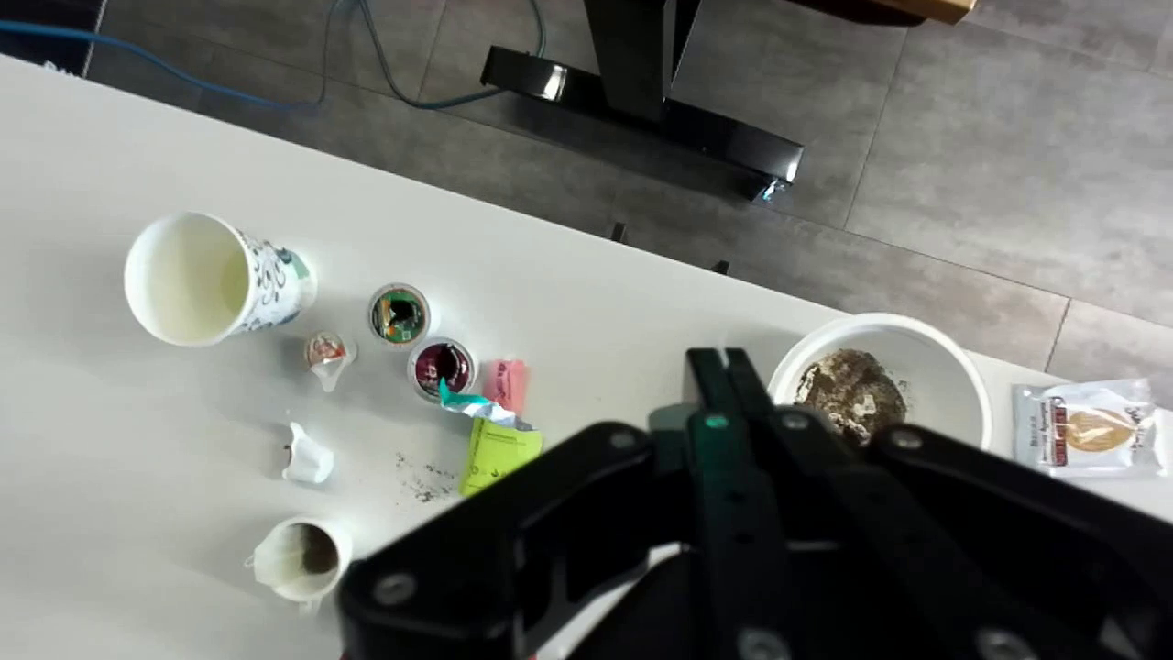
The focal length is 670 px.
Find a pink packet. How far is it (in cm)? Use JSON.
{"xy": [507, 381], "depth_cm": 52.7}
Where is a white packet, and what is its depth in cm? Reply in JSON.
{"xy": [1085, 423], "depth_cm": 49.4}
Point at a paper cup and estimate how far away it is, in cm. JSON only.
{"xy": [217, 285], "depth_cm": 51.3}
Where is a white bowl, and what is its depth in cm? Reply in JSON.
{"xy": [922, 358], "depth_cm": 48.2}
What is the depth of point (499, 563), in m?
0.091
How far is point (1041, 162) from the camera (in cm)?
131.5
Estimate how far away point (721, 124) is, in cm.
123.4
